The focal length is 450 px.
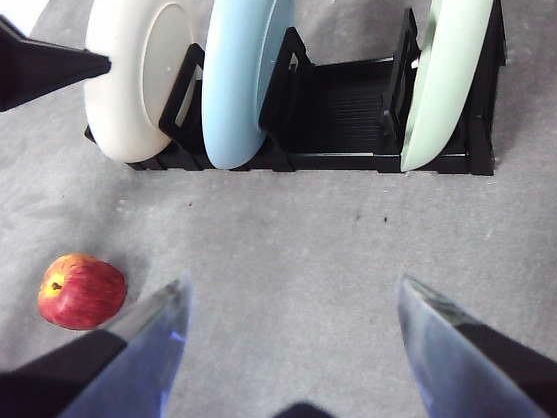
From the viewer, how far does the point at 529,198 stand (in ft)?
1.049

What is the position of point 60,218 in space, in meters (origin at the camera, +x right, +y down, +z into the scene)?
(-0.270, 0.012, 0.573)

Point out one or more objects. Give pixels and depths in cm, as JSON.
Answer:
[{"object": "rack", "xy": [348, 112], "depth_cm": 42.6}, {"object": "apple", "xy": [81, 290], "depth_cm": 41.9}]

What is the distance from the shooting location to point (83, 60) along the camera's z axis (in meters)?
0.330

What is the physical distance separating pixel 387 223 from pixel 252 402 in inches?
6.98

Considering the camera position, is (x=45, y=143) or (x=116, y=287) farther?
(x=45, y=143)

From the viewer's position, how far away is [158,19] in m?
0.388

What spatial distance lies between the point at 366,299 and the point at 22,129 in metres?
0.621

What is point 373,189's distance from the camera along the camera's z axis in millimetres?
384

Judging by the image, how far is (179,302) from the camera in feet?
0.384

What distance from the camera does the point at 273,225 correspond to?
1.369 feet

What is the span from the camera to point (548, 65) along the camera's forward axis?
35.3 centimetres

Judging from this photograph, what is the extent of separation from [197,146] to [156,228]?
9.8cm

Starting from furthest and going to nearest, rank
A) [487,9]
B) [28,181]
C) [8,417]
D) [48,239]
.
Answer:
[28,181] > [48,239] > [487,9] > [8,417]

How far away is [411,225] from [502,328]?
3.86 inches

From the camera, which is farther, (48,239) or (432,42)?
(48,239)

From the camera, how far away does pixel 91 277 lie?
1.403ft

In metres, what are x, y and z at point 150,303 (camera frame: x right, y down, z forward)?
(-0.031, 0.023, 0.110)
